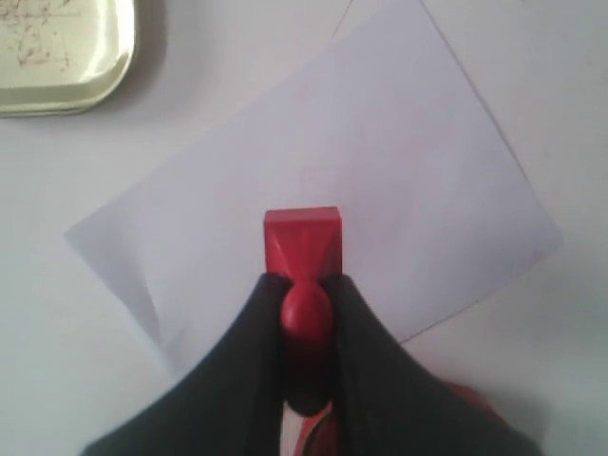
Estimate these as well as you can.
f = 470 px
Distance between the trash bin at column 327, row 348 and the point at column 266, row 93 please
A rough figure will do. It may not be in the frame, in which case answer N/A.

N/A

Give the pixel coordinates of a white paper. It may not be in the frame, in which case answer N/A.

column 399, row 143

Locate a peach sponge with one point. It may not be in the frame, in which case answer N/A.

N/A

